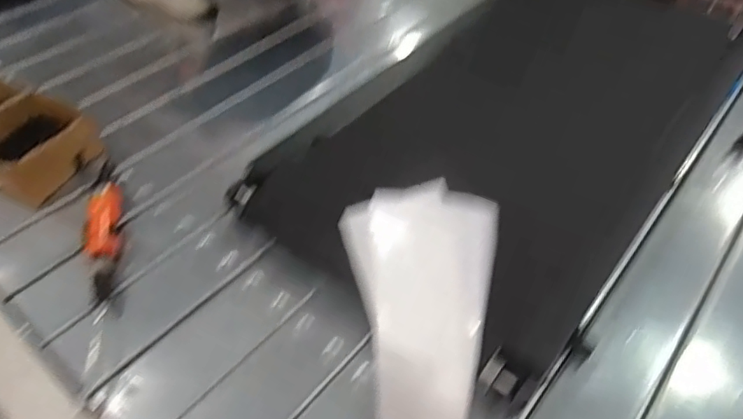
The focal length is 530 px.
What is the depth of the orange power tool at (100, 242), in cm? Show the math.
Edge pixels: (104, 182), (104, 301)
Actual size across the line of sight ~ 16.6 cm
Size in the image = 301 - 182 = 119 px
Distance from the camera = focal length * actual size / size in the image = 530 * 16.6 / 119 = 73.9 cm
